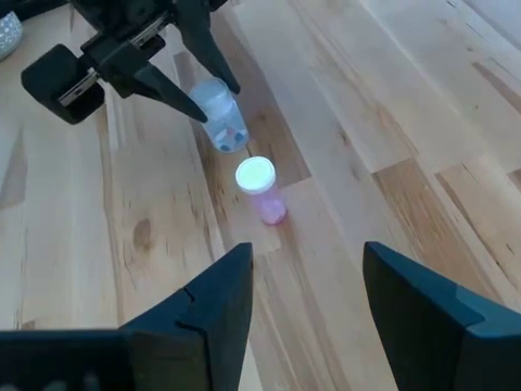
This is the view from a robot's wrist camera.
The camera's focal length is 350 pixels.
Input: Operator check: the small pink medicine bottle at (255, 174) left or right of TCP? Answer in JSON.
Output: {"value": "left"}
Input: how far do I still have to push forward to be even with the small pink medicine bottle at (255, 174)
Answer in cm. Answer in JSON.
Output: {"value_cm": 13.0}
